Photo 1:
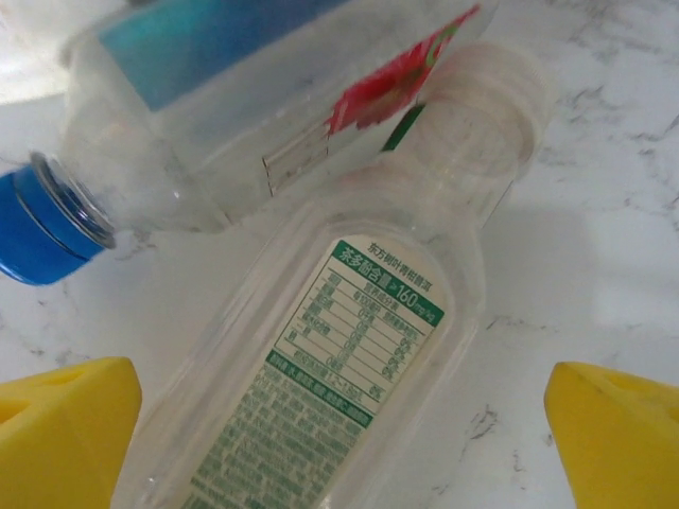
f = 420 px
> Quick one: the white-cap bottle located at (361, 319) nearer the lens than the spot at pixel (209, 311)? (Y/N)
Y.
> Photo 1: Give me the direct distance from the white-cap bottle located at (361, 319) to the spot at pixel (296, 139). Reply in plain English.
About 5.0 cm.
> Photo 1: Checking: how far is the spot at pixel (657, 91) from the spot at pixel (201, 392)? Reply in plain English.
Around 21.6 cm.
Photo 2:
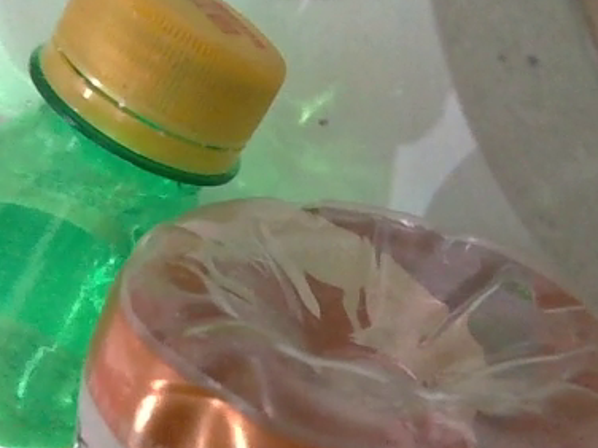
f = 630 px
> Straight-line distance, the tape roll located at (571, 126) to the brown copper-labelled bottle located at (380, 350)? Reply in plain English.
I get 2.9 cm.
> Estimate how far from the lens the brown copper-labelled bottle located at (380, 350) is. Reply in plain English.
Its depth is about 6.3 cm.
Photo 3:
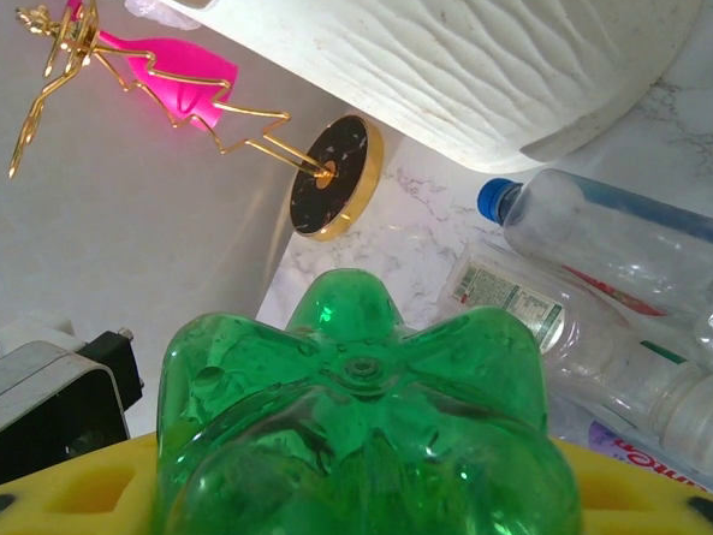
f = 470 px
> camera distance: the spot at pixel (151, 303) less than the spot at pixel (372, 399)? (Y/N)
N.
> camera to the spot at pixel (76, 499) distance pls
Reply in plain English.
Roughly 6.4 cm from the viewpoint.
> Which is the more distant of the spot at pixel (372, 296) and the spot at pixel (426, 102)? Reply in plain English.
The spot at pixel (426, 102) is farther.
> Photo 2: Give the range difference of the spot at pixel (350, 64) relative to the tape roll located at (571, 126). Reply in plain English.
6.3 cm.
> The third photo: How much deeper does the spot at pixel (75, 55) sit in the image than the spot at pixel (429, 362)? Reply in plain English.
The spot at pixel (75, 55) is 31.8 cm farther back.
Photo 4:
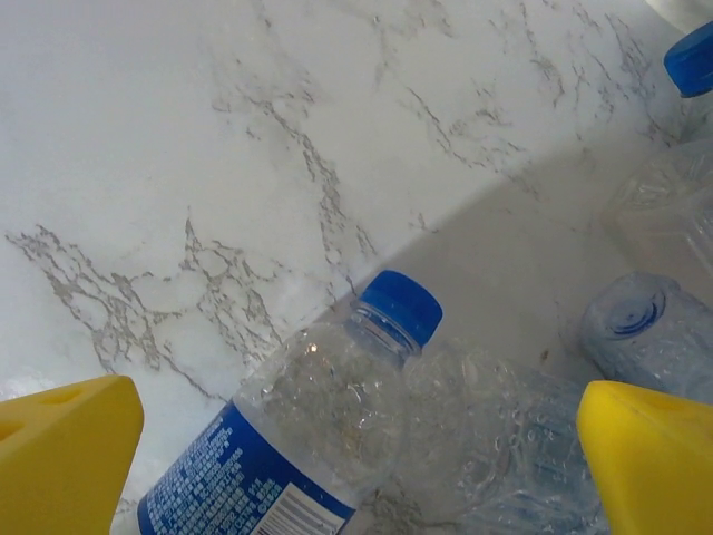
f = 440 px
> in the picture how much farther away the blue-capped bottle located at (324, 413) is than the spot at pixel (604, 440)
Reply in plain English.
That's about 4.8 cm.
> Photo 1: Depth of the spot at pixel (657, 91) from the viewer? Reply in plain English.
I'd estimate 17.9 cm.
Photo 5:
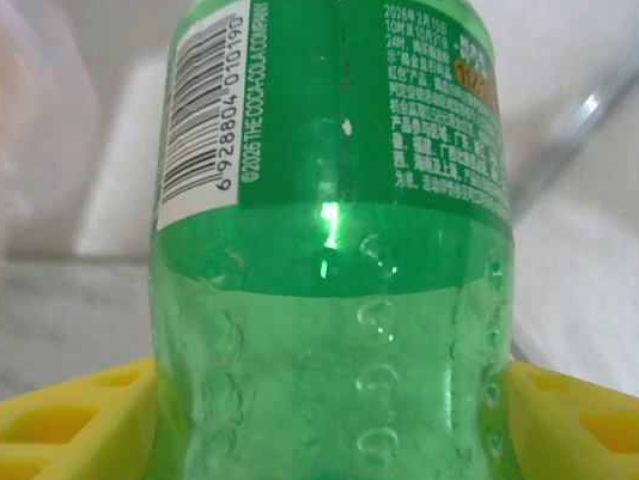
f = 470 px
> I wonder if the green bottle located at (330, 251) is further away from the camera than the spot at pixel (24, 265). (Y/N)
N.
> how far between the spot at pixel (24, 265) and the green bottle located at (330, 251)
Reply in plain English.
51.5 cm or so.
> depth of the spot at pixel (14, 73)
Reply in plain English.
Roughly 20.7 cm.
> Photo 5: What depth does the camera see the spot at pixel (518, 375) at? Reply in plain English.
Approximately 8.2 cm.
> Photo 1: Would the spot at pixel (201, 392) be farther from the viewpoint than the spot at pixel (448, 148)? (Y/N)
N.
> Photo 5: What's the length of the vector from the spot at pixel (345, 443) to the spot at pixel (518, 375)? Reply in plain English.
Roughly 3.4 cm.
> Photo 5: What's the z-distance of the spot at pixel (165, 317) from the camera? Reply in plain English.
Somewhere near 8.0 cm.
